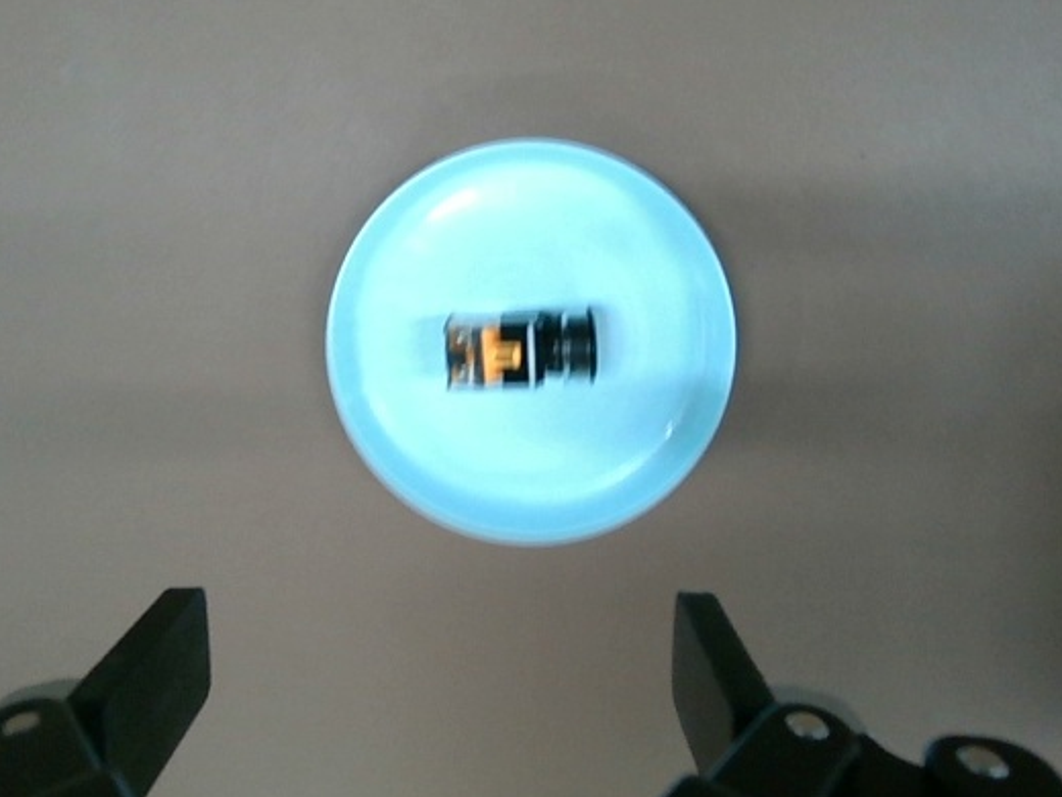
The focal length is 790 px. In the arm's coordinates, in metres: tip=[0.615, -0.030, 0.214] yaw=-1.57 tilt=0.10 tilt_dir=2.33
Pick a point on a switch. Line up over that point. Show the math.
Switch: pixel (519, 350)
Where the gripper would land: (500, 396)
Offset right in the image ≈ 0.010 m
Offset up in the image ≈ 0.028 m
Image right, in the arm's axes = (cos(yaw), sin(yaw)) = (cos(-1.57), sin(-1.57)) = (0.001, -1.000)
Image up, in the arm's axes = (-sin(yaw), cos(yaw)) = (1.000, 0.001)
Move = offset right × image right + offset up × image up = 0.010 × (0.001, -1.000) + 0.028 × (1.000, 0.001) = (0.028, -0.010) m
Target = tip + move = (0.615, -0.030) + (0.028, -0.010) = (0.643, -0.040) m
Distance to move = √(0.028² + (-0.010)²) = 0.030 m
Already lined up (within 0.02 m)? 0.030 ≥ 0.02, so no
